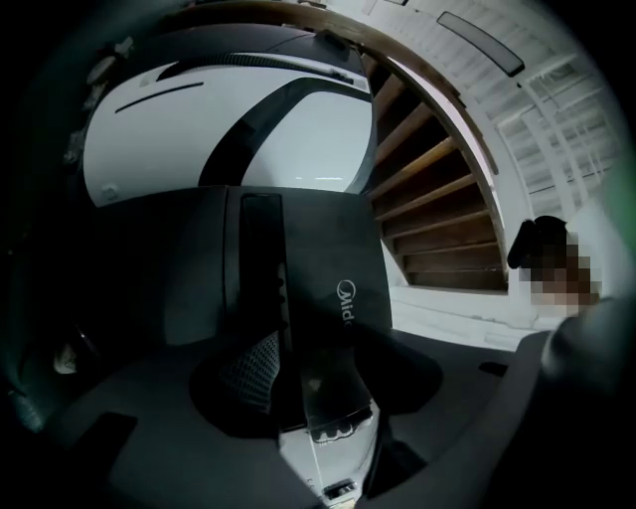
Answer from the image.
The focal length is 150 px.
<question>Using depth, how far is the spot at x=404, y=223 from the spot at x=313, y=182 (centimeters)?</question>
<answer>148.9 cm.</answer>
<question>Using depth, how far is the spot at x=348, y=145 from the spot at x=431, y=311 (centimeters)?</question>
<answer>199.0 cm.</answer>
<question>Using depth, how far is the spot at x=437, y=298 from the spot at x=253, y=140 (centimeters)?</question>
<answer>204.0 cm.</answer>
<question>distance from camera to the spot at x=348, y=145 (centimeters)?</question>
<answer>33.4 cm.</answer>
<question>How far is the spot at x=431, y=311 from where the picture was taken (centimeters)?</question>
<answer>146.9 cm.</answer>
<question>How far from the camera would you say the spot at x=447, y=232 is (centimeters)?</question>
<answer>117.8 cm.</answer>
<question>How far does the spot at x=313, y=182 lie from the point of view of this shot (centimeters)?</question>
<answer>37.4 cm.</answer>
